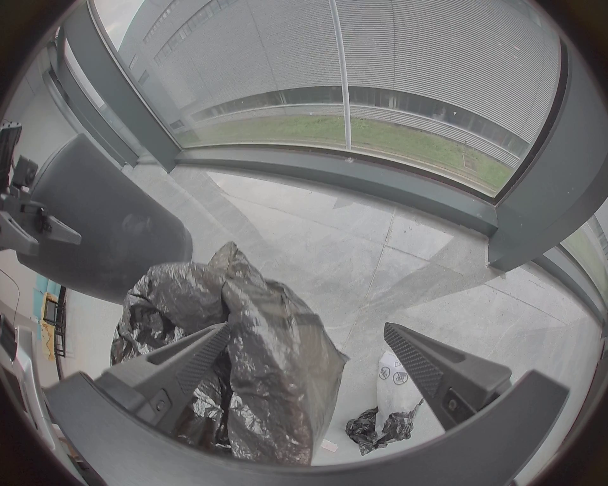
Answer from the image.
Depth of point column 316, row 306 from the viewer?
316 mm.
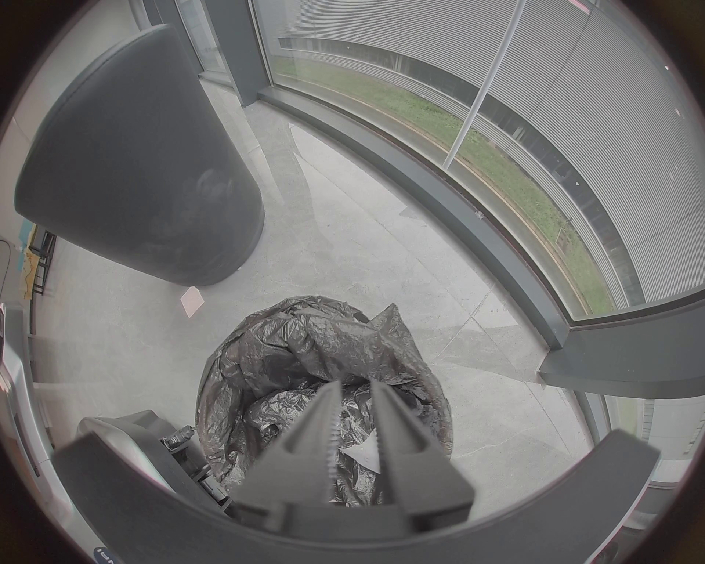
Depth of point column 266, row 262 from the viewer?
415 mm.
